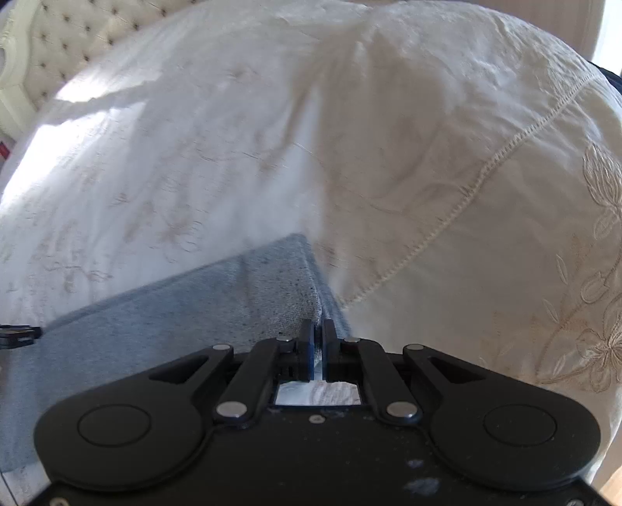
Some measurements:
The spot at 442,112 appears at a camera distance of 21.7 cm.
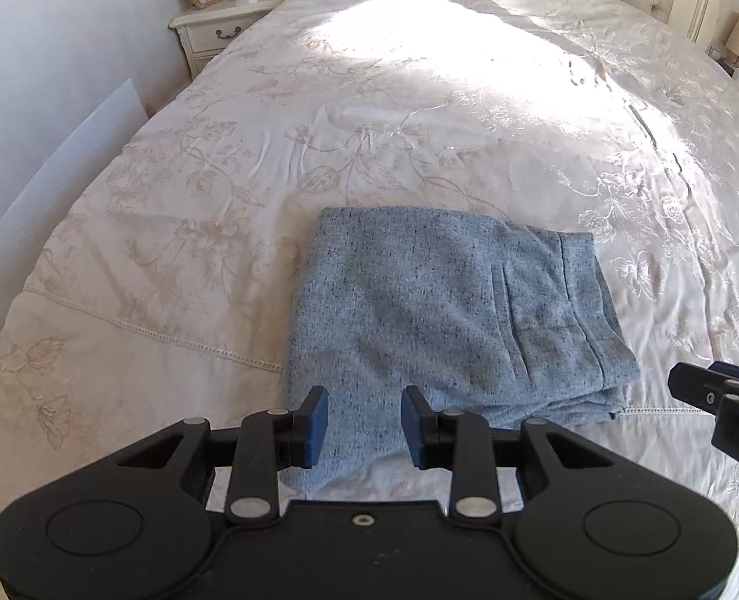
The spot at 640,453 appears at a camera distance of 25.9 cm.
